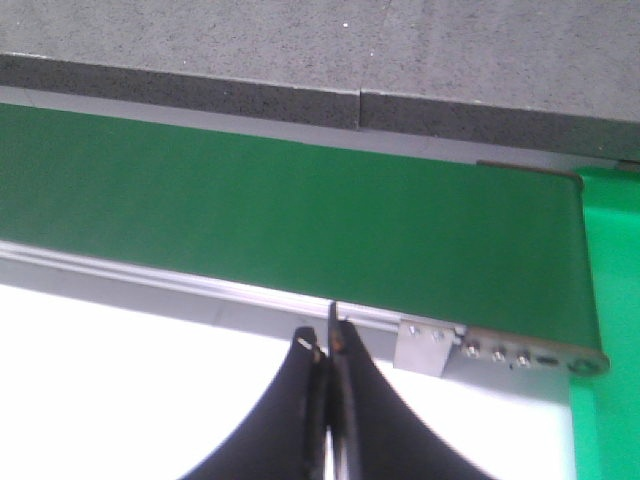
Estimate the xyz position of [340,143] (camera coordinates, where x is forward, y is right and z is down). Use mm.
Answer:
(466, 22, -81)

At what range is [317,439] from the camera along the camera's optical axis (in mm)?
76

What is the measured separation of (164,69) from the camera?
1.484 feet

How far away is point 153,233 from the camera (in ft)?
1.162

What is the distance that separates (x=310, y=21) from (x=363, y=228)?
0.865 ft

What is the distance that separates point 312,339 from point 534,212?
29.8cm

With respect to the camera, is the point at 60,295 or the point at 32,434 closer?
the point at 32,434

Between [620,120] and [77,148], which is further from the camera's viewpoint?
[77,148]

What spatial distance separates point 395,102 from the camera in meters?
0.421

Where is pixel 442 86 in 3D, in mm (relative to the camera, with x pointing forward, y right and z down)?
(420, 107, -121)

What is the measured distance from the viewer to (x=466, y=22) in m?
0.491

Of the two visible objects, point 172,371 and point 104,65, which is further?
point 104,65

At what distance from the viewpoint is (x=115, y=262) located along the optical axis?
34.0cm

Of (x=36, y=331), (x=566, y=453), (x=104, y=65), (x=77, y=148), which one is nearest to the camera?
(x=566, y=453)

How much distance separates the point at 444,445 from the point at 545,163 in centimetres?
41.5

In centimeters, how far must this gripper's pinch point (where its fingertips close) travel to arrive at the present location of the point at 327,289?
20.3

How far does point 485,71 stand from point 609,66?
10.7cm

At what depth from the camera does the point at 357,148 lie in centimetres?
46.7

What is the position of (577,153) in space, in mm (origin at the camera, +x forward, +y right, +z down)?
(415, 218, -63)

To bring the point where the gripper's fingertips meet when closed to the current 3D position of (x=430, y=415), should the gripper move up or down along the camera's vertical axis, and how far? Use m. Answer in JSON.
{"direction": "down", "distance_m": 0.094}

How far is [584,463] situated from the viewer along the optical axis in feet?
0.933

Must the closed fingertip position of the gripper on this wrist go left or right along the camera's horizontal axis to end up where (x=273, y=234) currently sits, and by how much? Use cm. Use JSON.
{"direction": "left", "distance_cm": 3.4}

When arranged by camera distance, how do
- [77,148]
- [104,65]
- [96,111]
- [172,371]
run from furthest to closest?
1. [96,111]
2. [104,65]
3. [77,148]
4. [172,371]

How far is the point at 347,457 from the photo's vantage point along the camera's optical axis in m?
0.071

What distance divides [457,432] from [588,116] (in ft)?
0.850

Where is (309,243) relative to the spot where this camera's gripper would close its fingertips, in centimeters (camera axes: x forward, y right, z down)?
(22.7, -0.8, -2.1)

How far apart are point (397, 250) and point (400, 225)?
0.023 m
